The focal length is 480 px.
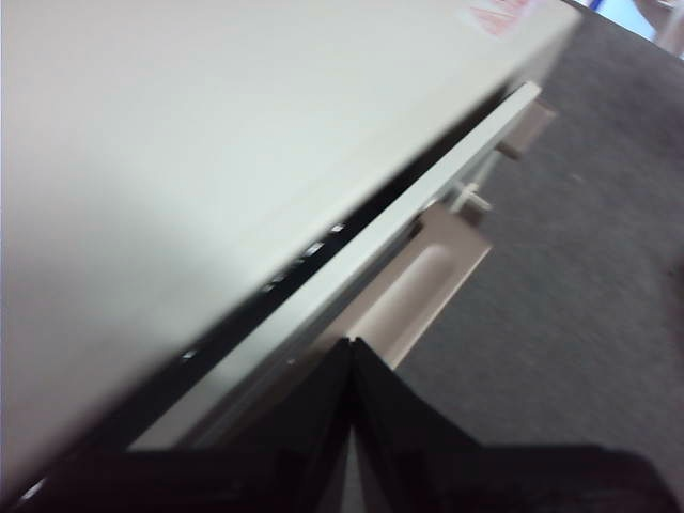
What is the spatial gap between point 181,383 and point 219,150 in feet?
0.229

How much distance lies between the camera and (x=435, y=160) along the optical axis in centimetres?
17.7

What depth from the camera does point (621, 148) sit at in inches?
19.77

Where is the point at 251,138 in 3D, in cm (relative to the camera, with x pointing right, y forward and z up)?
(-3.0, 15.1, 3.7)

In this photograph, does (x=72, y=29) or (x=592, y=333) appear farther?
(x=592, y=333)

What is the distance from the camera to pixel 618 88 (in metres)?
0.561

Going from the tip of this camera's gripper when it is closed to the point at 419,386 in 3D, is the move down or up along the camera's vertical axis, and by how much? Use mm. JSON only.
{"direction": "down", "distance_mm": 58}

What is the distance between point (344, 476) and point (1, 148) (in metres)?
0.127

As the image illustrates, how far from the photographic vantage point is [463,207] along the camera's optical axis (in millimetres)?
305

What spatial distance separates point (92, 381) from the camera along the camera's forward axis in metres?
0.107

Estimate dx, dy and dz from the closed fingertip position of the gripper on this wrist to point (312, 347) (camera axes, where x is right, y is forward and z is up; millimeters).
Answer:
(-12, 17, 3)

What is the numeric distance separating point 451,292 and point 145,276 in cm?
8.8

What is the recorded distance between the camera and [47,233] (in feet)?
0.405

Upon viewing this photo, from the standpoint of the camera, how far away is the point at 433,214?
16.2 cm

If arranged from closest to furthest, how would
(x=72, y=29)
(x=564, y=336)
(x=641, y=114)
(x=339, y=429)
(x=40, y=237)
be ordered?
(x=339, y=429) < (x=40, y=237) < (x=72, y=29) < (x=564, y=336) < (x=641, y=114)

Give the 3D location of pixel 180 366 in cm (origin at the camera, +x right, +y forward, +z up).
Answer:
(-4.0, 11.4, -2.6)

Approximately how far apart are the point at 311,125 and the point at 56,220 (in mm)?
78

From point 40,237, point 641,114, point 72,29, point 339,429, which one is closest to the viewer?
point 339,429

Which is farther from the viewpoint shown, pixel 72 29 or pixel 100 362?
pixel 72 29

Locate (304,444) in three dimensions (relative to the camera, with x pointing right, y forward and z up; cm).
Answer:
(-0.8, 8.0, -3.1)

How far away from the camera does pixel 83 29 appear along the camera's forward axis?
16.4cm

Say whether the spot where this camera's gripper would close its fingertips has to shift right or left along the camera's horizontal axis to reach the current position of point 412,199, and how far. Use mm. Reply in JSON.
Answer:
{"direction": "right", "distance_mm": 19}

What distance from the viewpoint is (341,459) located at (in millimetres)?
108

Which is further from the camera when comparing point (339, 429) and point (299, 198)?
point (299, 198)

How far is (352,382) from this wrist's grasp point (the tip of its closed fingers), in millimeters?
13

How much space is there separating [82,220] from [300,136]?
67 mm

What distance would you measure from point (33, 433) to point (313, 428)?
0.200 ft
